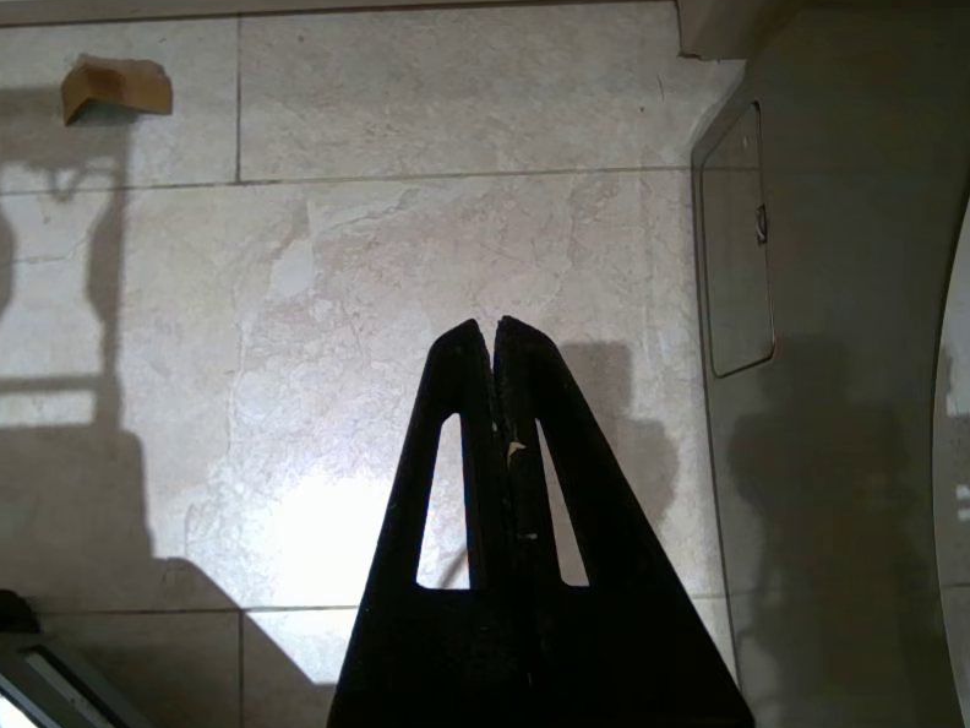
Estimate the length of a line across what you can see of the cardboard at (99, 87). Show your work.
Actual size ≈ 8.1 cm
Edge pixels: (62, 92), (167, 80)
Apparent size = sqrt((167 - 62)^2 + (92 - 80)^2) = 106 px
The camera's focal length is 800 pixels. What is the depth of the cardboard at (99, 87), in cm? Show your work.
Depth = focal length * actual size / apparent size = 800 * 8.1 / 106 = 61.1 cm
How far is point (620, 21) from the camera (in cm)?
64.1
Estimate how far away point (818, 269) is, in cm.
40.8
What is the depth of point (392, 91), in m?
0.640
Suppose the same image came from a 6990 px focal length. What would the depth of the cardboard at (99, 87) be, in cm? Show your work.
Depth = focal length * actual size / apparent size = 6990 * 8.1 / 106 = 534.1 cm
